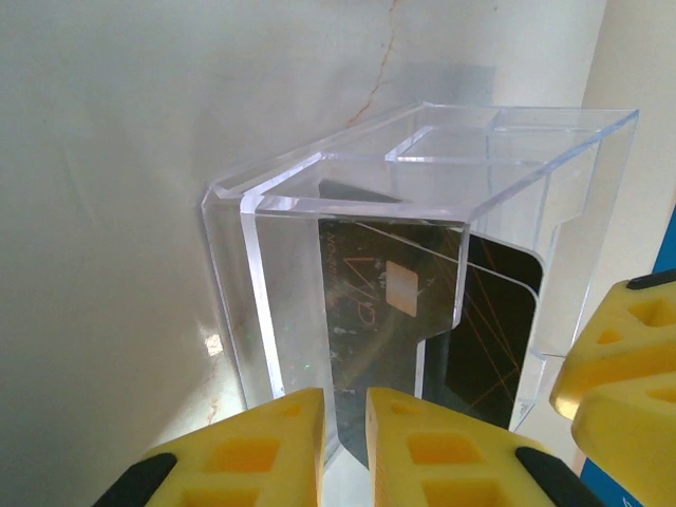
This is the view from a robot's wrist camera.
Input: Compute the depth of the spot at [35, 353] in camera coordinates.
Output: 6.1 cm
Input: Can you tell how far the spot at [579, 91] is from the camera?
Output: 45.8 cm
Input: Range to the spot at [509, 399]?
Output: 8.7 cm
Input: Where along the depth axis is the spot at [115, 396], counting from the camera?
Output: 7.4 cm
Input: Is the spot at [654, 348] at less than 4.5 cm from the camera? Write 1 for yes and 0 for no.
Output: 0
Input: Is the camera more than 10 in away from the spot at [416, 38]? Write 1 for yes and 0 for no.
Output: 0
